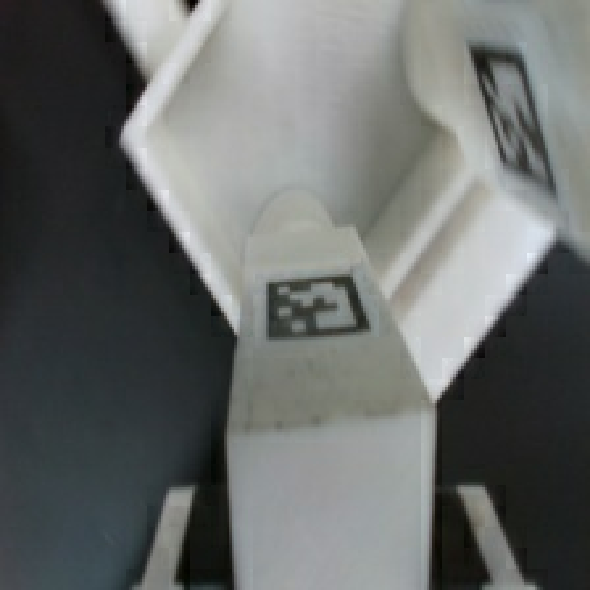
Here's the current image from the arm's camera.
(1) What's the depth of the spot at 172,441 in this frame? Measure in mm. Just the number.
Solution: 161
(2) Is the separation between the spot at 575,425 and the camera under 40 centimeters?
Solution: Yep.
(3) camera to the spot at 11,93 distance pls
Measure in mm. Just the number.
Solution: 131
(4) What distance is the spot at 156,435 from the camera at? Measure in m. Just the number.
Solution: 0.16
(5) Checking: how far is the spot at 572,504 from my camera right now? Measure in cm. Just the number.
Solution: 19
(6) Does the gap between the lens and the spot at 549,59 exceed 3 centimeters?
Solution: Yep.
